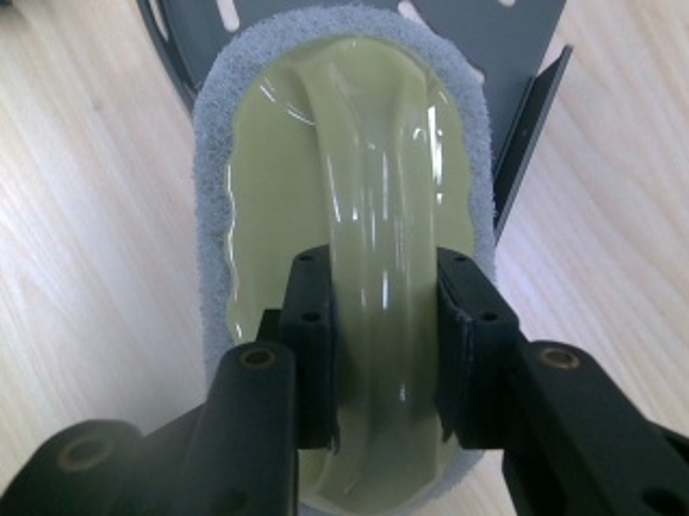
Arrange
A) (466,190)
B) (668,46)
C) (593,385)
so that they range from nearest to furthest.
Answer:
(593,385), (466,190), (668,46)

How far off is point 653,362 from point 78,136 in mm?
314

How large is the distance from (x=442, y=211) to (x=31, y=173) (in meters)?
0.221

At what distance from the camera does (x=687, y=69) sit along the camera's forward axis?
0.228m

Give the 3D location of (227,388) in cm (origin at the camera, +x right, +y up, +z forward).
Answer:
(-1.6, -1.8, 6.5)

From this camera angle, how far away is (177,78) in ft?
0.761

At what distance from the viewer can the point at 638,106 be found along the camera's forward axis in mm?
230

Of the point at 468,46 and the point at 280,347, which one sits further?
the point at 468,46

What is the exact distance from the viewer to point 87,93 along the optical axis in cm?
23.4

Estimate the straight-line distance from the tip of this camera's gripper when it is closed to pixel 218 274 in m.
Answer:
0.045

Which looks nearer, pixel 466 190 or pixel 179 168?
pixel 466 190

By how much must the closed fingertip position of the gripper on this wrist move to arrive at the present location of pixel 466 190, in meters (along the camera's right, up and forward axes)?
(0.025, 0.024, 0.011)

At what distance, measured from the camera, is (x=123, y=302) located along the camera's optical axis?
0.240 metres

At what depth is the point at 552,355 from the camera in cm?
7.4

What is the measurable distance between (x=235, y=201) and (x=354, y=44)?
46mm

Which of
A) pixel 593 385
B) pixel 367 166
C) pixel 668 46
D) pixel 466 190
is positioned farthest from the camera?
pixel 668 46

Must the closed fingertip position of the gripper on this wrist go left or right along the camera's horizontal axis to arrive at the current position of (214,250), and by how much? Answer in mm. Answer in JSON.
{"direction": "left", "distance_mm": 43}

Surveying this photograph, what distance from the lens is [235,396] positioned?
0.063 meters

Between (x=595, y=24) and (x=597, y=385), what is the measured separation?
0.225 meters

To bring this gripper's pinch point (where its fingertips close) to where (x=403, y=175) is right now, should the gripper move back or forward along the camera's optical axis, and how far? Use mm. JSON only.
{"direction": "back", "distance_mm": 22}

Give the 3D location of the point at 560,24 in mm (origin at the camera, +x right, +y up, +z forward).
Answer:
(105, 114, 227)

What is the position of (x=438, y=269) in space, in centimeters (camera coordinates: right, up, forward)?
(1.9, -0.2, 9.4)

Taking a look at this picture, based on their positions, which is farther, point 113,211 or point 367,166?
point 113,211

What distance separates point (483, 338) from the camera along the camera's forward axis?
0.249ft

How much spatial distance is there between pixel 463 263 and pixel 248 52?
75mm

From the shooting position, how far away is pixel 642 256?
23.5cm
